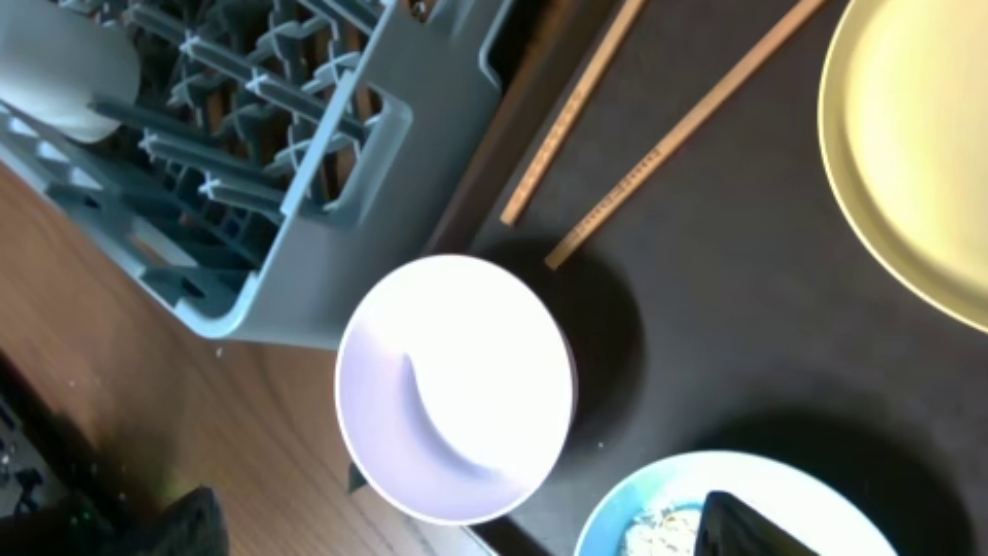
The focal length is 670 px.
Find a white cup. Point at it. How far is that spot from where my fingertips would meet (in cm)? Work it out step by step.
Where the fingertips would meet: pixel (451, 549), depth ~ 9.5 cm
White cup: pixel (36, 52), depth ~ 36.7 cm
Ahead = object depth - fingertip depth = 36.7 - 9.5 = 27.2 cm
Right of the fingertips ~ -23.1 cm
Down from the fingertips ~ -17.4 cm
Straight-line distance = sqrt(ahead**2 + right**2 + down**2) = sqrt(27.2**2 + (-23.1)**2 + (-17.4)**2) = 39.7 cm
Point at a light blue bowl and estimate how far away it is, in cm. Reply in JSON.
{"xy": [672, 482], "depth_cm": 27.7}
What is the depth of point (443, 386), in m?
0.35
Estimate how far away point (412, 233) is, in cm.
35.2
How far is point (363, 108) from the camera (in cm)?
31.4
